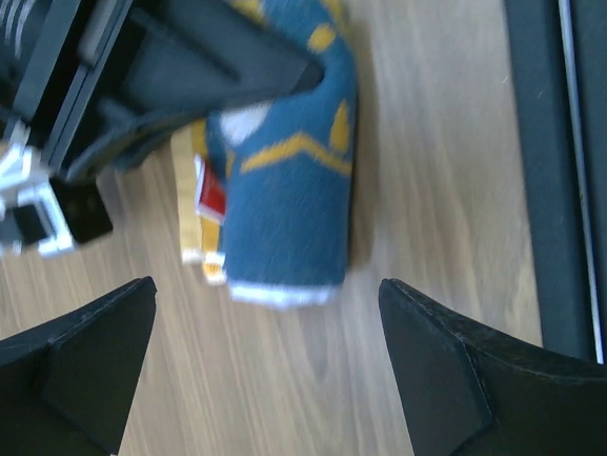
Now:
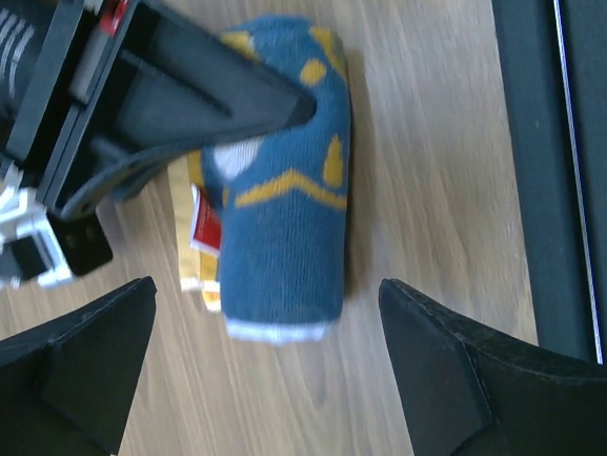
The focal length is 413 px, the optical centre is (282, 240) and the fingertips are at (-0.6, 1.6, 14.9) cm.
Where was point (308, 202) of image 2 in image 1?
[315, 166]
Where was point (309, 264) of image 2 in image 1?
[315, 228]
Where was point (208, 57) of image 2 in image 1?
[218, 21]
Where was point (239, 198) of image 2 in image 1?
[246, 162]
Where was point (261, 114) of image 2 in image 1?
[270, 78]
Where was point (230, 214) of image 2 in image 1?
[236, 179]
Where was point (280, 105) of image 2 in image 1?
[288, 70]
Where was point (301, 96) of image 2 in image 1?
[310, 61]
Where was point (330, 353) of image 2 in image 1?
[333, 321]
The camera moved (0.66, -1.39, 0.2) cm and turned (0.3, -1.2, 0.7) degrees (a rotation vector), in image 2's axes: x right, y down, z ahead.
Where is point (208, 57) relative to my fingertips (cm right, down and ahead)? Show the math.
Same point in image 1: (218, 21)
Lens distortion: small
Corrected for the turn = (218, 21) rotated by (-0.3, 1.2, -0.7) degrees = (224, 25)
Shift in y = 25 - 57 = -32 px
Pixels from centre = 25 - 240 = -215 px
Depth = (focal length * move down - pixels from centre * move ahead) / shift = (413 * (-1.39) - (-215) * 0.2) / (-32) = (-574.07 - (-43)) / (-32) = -531.07 / (-32) = 16.6 cm
Right of the camera = (x - centre x) * depth / focal length = (208 - 282) * 16.6 / 413 = -3.0 cm
Down from the camera = (y - centre y) * depth / focal length = (57 - 240) * 16.6 / 413 = -7.4 cm
From the fingertips = (right, down, depth) - fingertips = (-3.0, -7.4, 16.6) - (-0.6, 1.6, 14.9) = (-2.4, -9.0, 1.7) cm
Would closing now pinch that exact spot? no
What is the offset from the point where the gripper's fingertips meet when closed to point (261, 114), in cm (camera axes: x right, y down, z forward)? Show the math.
Same point in image 1: (270, 78)
Lens distortion: small
Corrected for the turn = (270, 78) rotated by (-0.3, 1.2, -0.7) degrees = (277, 81)
Shift in y = 81 - 114 = -33 px
Pixels from centre = 81 - 240 = -159 px
Depth = (focal length * move down - pixels from centre * move ahead) / shift = (413 * (-1.39) - (-159) * 0.2) / (-33) = (-574.07 - (-31.8)) / (-33) = -542.27 / (-33) = 16.4 cm
Right of the camera = (x - centre x) * depth / focal length = (261 - 282) * 16.4 / 413 = -0.8 cm
Down from the camera = (y - centre y) * depth / focal length = (114 - 240) * 16.4 / 413 = -5.0 cm
From the fingertips = (right, down, depth) - fingertips = (-0.8, -5.0, 16.4) - (-0.6, 1.6, 14.9) = (-0.2, -6.6, 1.5) cm
Would closing now pinch that exact spot? no
